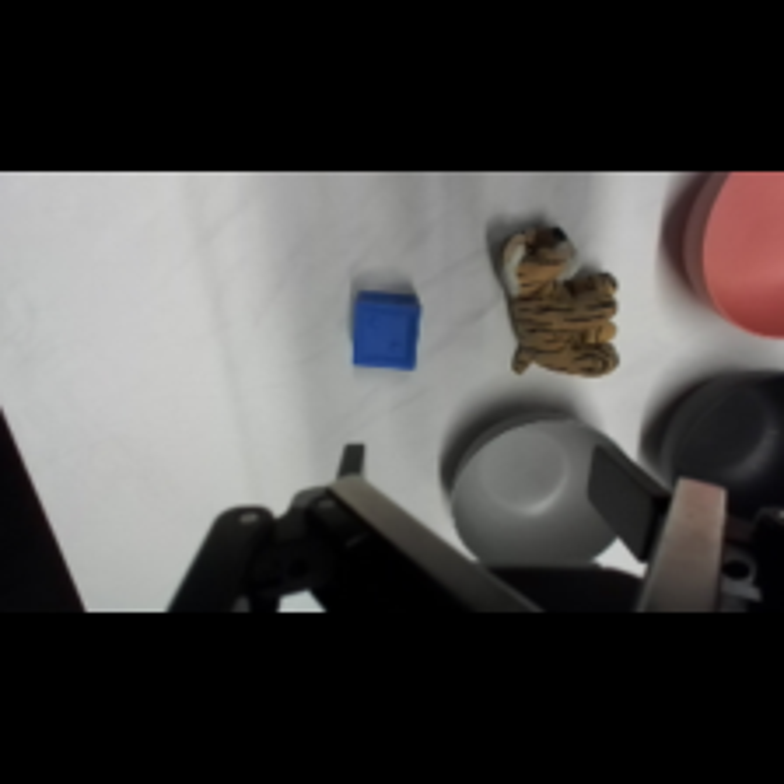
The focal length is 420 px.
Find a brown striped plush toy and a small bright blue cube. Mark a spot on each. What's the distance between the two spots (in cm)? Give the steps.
Brown striped plush toy: pixel (561, 323), depth ≈ 34.6 cm
Small bright blue cube: pixel (386, 323), depth ≈ 36.0 cm
Gap in the image plane ≈ 14.3 cm
Depth gap = 36.0 - 34.6 = 1.4 cm
Total distance = √(gap in the image plane² + depth gap²) = √(14.3² + 1.4²) = 14.4 cm
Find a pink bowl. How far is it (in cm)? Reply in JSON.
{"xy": [736, 225], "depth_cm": 37.3}
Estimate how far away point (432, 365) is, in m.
0.42
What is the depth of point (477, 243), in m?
0.38
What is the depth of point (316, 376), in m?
0.42
